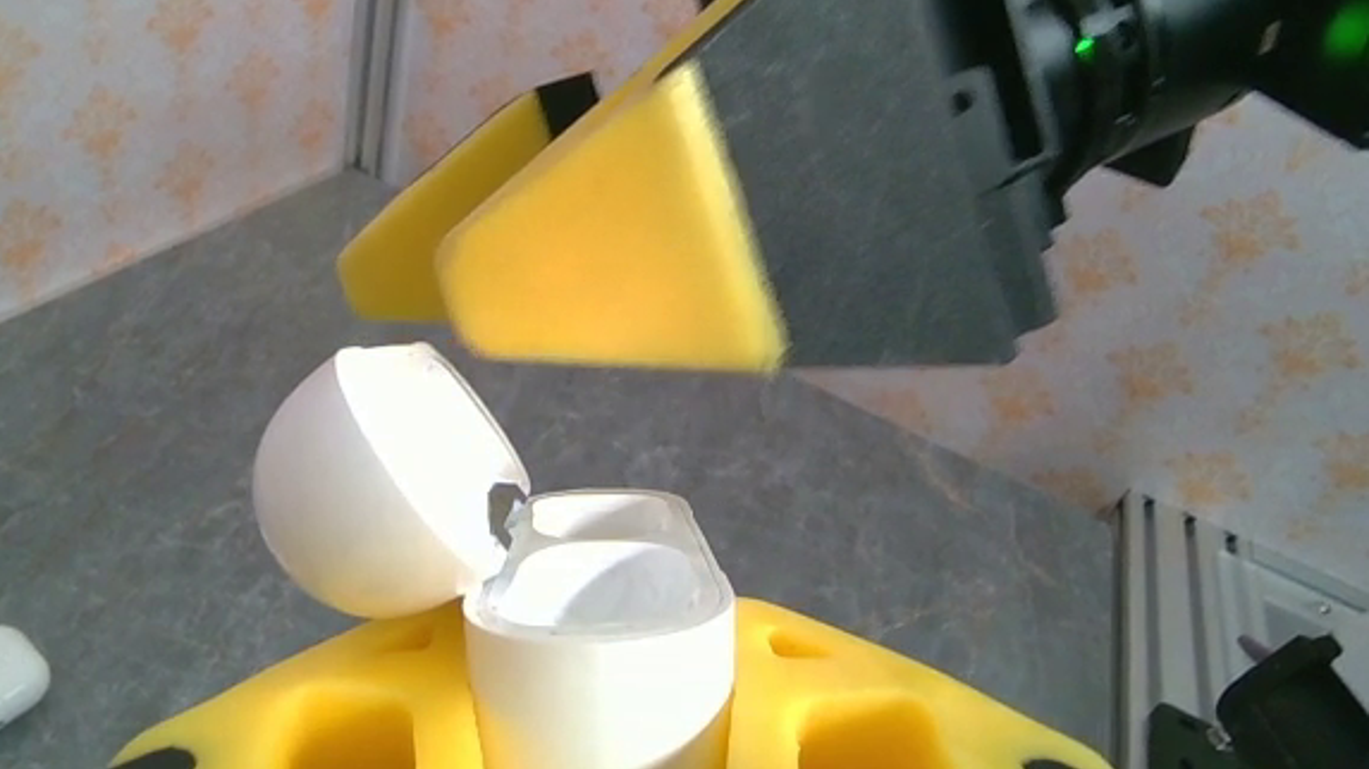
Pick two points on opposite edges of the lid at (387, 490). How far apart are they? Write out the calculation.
Real span ~ 1.9 cm
Edges: (304, 380), (463, 592)
Span in the image = sqrt((463 - 304)**2 + (592 - 380)**2) = 265 px
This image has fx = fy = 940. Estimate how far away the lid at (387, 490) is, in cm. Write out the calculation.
Distance = focal length * real span / span in the image = 940 * 1.9 / 265 = 6.7 cm
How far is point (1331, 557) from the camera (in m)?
0.674
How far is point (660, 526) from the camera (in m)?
0.073
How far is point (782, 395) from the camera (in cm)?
72.8
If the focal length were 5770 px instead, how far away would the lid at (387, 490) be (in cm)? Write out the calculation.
Distance = focal length * real span / span in the image = 5770 * 1.9 / 265 = 41.4 cm
